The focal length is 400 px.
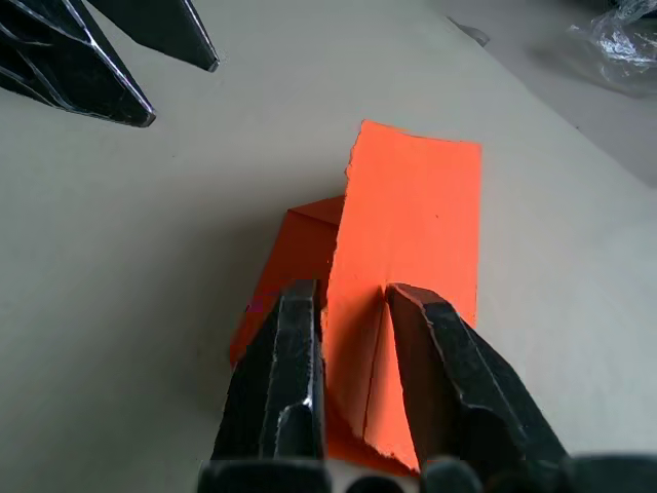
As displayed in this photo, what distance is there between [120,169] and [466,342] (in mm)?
147

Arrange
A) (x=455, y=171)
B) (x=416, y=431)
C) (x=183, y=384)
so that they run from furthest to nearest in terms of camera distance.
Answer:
(x=455, y=171), (x=183, y=384), (x=416, y=431)

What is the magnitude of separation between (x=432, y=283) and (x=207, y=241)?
0.264 ft

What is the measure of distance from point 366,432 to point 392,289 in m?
0.033

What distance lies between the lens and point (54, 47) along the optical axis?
0.287 ft

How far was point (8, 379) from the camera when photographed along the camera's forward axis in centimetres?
11.0

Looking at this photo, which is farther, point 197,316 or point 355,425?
point 197,316

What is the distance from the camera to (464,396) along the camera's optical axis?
6.1 cm

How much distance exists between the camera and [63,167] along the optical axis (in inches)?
6.05

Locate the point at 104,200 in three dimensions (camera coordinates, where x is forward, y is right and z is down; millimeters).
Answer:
(151, -85, -16)

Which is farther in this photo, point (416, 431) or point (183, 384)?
point (183, 384)

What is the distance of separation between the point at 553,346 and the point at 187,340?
12.2 cm

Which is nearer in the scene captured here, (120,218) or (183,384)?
(183,384)

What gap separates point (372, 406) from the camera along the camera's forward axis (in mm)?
92

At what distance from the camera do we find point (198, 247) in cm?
14.5

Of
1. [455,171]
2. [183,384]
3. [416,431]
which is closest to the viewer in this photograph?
[416,431]

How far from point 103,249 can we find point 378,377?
0.347ft

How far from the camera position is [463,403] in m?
0.060

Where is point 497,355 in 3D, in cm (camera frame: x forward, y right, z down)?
(6.8, 2.9, 1.9)

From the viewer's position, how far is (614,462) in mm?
46

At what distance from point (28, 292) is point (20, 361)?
23mm

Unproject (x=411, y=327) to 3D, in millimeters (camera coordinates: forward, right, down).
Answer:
(81, 17, 17)

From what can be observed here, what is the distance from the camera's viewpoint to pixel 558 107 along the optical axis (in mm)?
239
